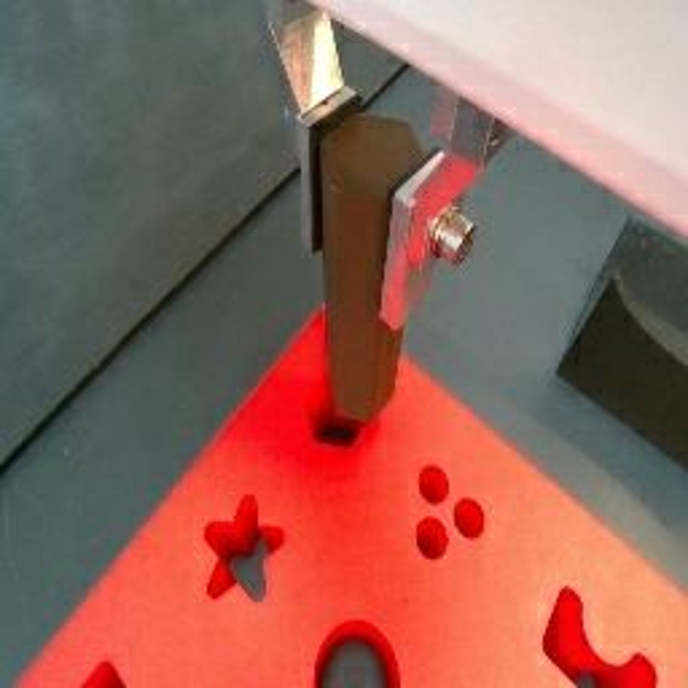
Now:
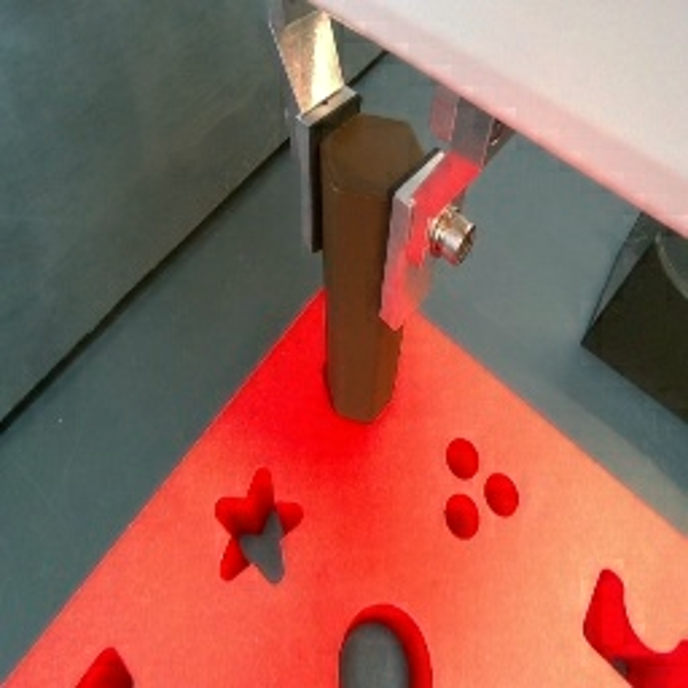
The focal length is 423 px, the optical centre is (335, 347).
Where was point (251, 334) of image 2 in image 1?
[244, 368]
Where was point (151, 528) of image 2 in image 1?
[146, 550]
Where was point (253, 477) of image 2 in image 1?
[240, 502]
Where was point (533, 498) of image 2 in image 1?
[498, 521]
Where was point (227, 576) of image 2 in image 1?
[214, 594]
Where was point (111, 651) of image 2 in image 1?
[107, 664]
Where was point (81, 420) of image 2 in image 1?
[86, 451]
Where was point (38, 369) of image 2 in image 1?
[47, 404]
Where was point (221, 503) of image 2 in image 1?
[210, 527]
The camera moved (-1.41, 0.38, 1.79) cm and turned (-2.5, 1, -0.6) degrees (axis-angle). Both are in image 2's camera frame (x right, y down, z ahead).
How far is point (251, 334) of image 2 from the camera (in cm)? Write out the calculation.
Match in image 1: (244, 368)
Lens distortion: small
With the camera's turn undone = (244, 368) rotated by (2.5, -1, 0.6) degrees = (236, 349)
Parallax in x = 236 - 251 = -15 px
Pixels from centre = 236 - 335 = -99 px
Depth = (focal length × move right - pixels from centre × move ahead) / parallax = (423 × (-1.41) - (-99) × 1.79) / (-15) = (-596.43 - (-177.21)) / (-15) = -419.22 / (-15) = 27.9 cm
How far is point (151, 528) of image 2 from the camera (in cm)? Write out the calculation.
Match in image 1: (146, 550)
Lens distortion: small, but non-square pixels can throw off triangulation
Depth by eye ≈ 17.7 cm
